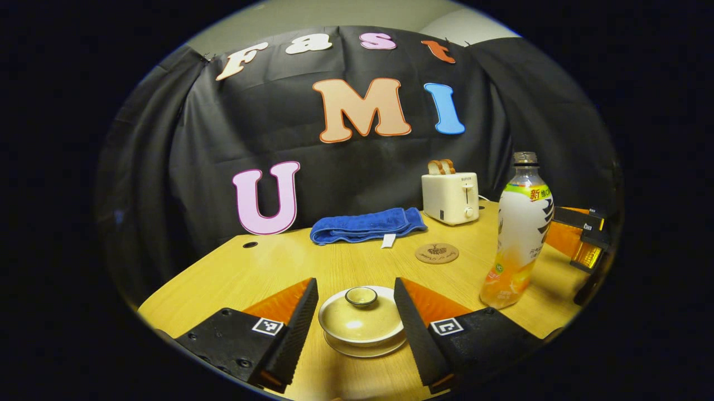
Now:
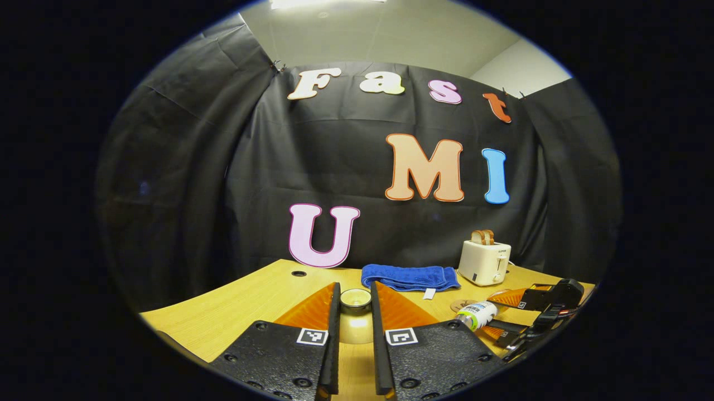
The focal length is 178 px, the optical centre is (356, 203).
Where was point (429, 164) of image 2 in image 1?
[364, 101]
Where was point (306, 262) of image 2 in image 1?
[258, 231]
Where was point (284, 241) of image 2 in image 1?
[234, 215]
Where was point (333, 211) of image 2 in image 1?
[273, 170]
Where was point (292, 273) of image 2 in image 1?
[244, 245]
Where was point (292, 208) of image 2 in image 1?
[234, 179]
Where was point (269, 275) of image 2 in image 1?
[220, 253]
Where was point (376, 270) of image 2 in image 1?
[326, 223]
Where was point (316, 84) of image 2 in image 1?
[242, 61]
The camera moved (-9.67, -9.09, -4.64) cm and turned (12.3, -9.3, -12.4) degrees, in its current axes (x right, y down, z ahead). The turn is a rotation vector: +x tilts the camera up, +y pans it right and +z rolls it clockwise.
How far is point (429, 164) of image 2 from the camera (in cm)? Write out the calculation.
Same point in image 1: (364, 101)
Lens distortion: too large to triangulate
Depth ≈ 67.0 cm
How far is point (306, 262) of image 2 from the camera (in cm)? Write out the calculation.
Same point in image 1: (258, 231)
Lens distortion: too large to triangulate
Depth ≈ 67.1 cm
